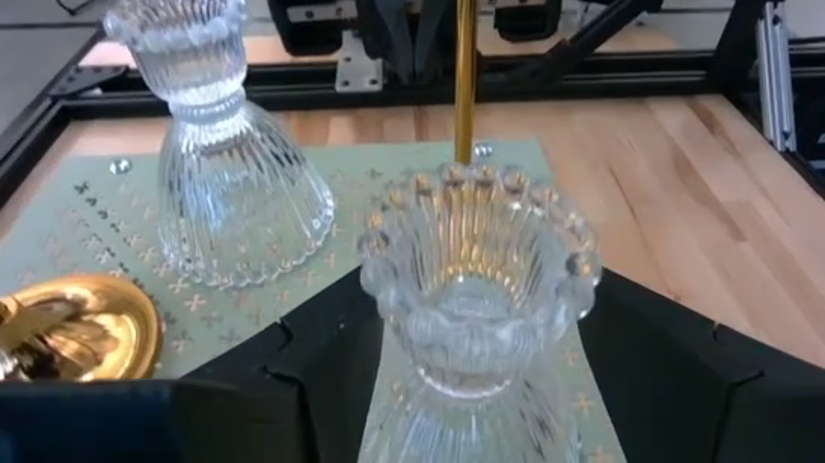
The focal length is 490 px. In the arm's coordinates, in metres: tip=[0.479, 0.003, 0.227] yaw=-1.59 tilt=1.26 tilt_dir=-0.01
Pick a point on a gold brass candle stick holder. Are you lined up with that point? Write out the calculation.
Gold brass candle stick holder: at (73, 329)
Where the gripper would land if lowered straight down: (482, 281)
Offset right in the image ≈ -0.123 m
Offset up in the image ≈ 0.017 m, after correcting for the viewing angle (in raw pixels, the point is below the landing spot)
Image right, in the arm's axes = (cos(yaw), sin(yaw)) = (cos(-1.59), sin(-1.59)) = (-0.019, -1.000)
Image up, in the arm's axes = (-sin(yaw), cos(yaw)) = (1.000, -0.019)
Move = offset right * image right + offset up * image up = -0.123 * (-0.019, -1.000) + 0.017 * (1.000, -0.019) = (0.019, 0.123) m
Target = tip + move = (0.479, 0.003) + (0.019, 0.123) = (0.498, 0.126) m
Length of the move = sqrt(0.019^2 + 0.123^2) = 0.124 m
Lined up (within 0.02 m)? 0.124 >= 0.02, so no
